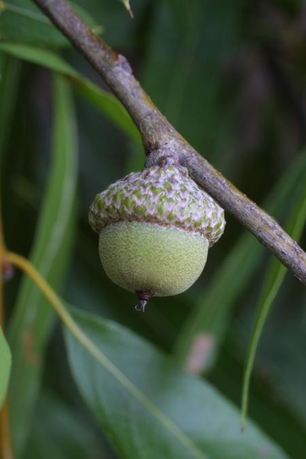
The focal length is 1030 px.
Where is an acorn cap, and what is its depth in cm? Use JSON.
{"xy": [158, 202], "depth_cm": 10.7}
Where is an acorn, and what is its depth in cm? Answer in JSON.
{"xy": [156, 231], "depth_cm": 10.6}
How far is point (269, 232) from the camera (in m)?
0.104
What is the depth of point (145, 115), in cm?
11.1
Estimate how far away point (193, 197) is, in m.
0.108
